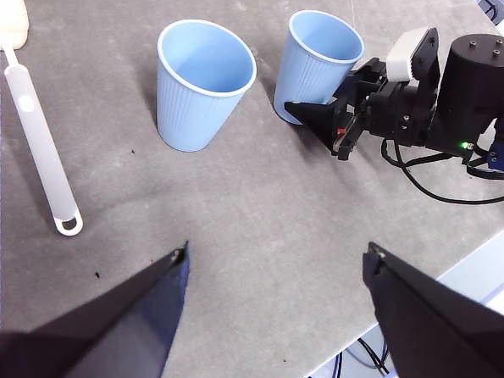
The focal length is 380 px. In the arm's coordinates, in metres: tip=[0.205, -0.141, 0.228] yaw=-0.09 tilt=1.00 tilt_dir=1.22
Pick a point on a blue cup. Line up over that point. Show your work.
Blue cup: pixel (206, 64)
Where the gripper would land: (175, 359)
Gap right in the image ≈ -0.017 m (measured in the arm's xy plane; from this camera angle, the point appears right of the landing spot)
Gap up in the image ≈ 0.246 m
Image right, in the arm's axes = (cos(yaw), sin(yaw)) = (cos(-0.09), sin(-0.09)) = (0.996, -0.090)
Image up, in the arm's axes = (-sin(yaw), cos(yaw)) = (0.090, 0.996)
Move = gap right × image right + gap up × image up = -0.017 × (0.996, -0.090) + 0.246 × (0.090, 0.996) = (0.005, 0.247) m
Goal = tip + move = (0.205, -0.141) + (0.005, 0.247) = (0.210, 0.106) m
Length of the move = √(0.005² + 0.247²) = 0.247 m
Lined up to begin with (within 0.02 m)? 0.247 ≥ 0.02, so no
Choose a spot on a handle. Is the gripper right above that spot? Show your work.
Handle: pixel (64, 210)
Where the gripper would land: (175, 359)
Gap right in the image ≈ -0.105 m
Gap up in the image ≈ 0.102 m
Image right, in the arm's axes = (cos(yaw), sin(yaw)) = (cos(-0.09), sin(-0.09)) = (0.996, -0.090)
Image up, in the arm's axes = (-sin(yaw), cos(yaw)) = (0.090, 0.996)
Move = gap right × image right + gap up × image up = -0.105 × (0.996, -0.090) + 0.102 × (0.090, 0.996) = (-0.095, 0.111) m
Goal = tip + move = (0.205, -0.141) + (-0.095, 0.111) = (0.110, -0.030) m
Length of the move = √((-0.095)² + 0.111²) = 0.146 m
Lined up (within 0.02 m)? 0.146 ≥ 0.02, so no
